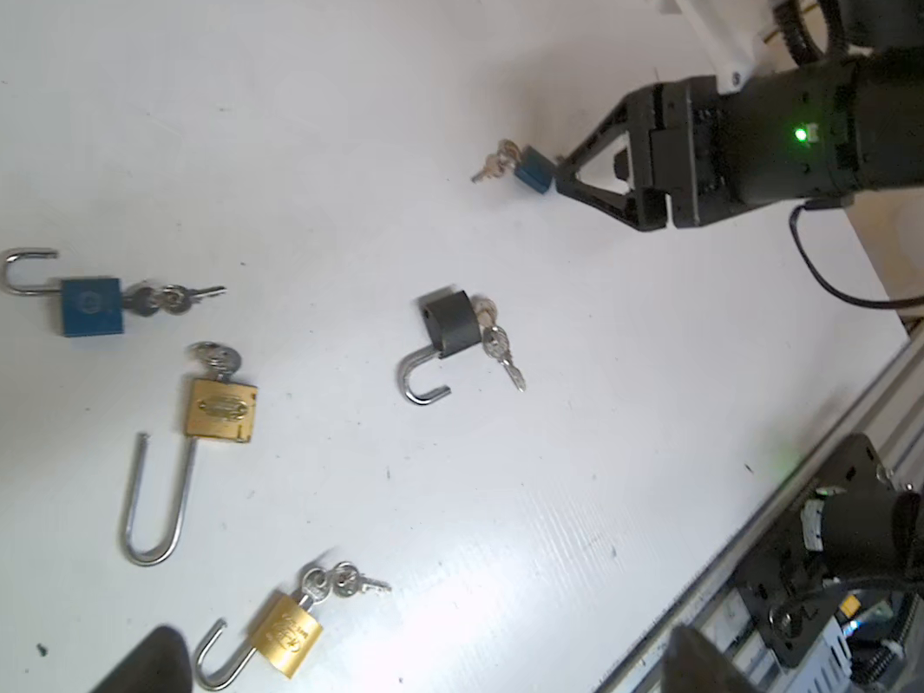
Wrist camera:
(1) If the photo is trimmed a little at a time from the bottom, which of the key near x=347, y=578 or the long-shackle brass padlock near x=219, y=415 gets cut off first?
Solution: the key
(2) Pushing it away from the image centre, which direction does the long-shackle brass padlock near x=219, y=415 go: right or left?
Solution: left
